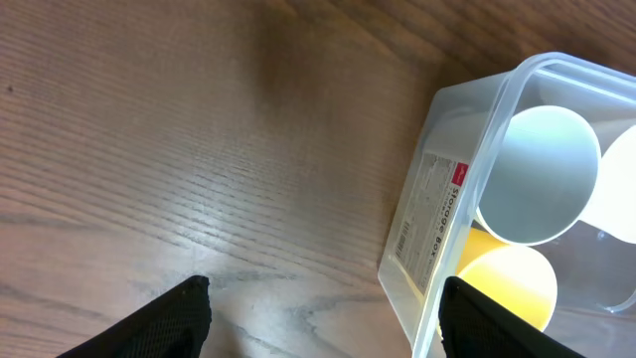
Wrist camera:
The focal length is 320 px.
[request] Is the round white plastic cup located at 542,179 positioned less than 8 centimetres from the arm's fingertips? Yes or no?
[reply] No
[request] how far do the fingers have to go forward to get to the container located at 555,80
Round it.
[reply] Projected onto the approach axis, the distance from the fingertips to the container located at 555,80 comes to 9 centimetres.
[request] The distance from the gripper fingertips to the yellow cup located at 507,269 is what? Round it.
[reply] The distance separating the yellow cup located at 507,269 from the fingertips is 15 centimetres.
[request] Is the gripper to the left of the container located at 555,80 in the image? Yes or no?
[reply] Yes
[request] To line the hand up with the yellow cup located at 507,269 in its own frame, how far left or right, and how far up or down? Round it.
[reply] Aligning the claw with the yellow cup located at 507,269 in gripper coordinates takes 11 centimetres to the right and 6 centimetres down.
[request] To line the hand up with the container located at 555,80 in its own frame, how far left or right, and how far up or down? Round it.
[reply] The in-plane displacement from the gripper axis to the container located at 555,80 amounts to 12 centimetres to the right and 5 centimetres up.
